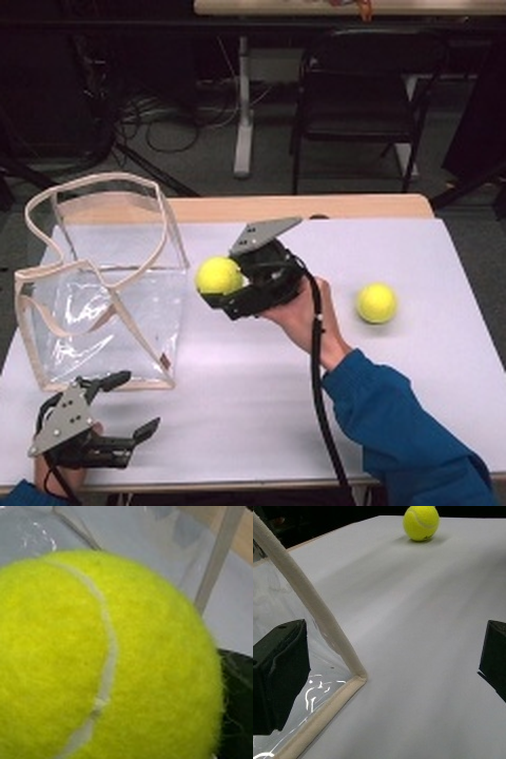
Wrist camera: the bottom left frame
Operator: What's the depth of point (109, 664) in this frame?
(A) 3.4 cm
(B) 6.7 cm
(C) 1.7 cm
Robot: (B)
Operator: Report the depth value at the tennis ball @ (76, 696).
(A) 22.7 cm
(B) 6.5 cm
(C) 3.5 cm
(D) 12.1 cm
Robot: (B)
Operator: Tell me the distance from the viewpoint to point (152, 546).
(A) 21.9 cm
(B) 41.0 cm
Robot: (B)
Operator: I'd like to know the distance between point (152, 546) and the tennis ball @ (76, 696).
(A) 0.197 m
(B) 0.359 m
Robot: (B)
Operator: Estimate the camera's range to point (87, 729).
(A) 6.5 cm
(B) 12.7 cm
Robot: (A)
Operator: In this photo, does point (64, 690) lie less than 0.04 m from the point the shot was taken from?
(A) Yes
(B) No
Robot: (B)
